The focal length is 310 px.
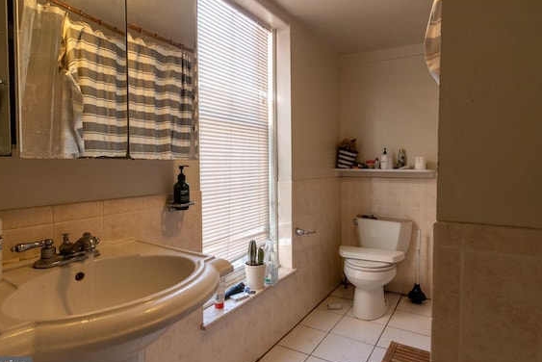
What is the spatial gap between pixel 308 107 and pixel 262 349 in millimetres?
1851

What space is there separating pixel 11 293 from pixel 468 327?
41.1 inches

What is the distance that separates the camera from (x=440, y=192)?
641 millimetres

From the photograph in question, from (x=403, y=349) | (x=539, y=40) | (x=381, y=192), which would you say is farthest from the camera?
(x=381, y=192)

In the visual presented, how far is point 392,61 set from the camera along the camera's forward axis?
3018mm

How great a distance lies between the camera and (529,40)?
56 cm

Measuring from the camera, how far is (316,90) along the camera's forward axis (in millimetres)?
2761

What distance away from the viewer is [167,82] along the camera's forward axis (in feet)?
4.56

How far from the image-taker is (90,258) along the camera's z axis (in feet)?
3.36

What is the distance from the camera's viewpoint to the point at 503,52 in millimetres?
580

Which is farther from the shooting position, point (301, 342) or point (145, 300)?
point (301, 342)

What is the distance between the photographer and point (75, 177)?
110 cm

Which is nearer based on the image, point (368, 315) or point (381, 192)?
point (368, 315)

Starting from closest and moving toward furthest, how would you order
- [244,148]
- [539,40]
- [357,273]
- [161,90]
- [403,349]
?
[539,40] < [161,90] < [403,349] < [244,148] < [357,273]

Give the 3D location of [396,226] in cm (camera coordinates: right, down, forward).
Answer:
(114, 41, 284)

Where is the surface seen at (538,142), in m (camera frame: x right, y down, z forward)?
(0.49, -0.07, 0.56)

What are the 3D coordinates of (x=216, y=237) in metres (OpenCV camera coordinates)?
(-0.33, 0.34, 1.89)

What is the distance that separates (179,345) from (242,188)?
989 millimetres

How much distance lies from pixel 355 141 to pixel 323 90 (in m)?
0.65

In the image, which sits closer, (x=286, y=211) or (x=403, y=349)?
(x=403, y=349)

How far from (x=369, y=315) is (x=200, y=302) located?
2135mm

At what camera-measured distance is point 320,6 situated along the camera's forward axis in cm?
218

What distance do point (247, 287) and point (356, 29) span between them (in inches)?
86.9
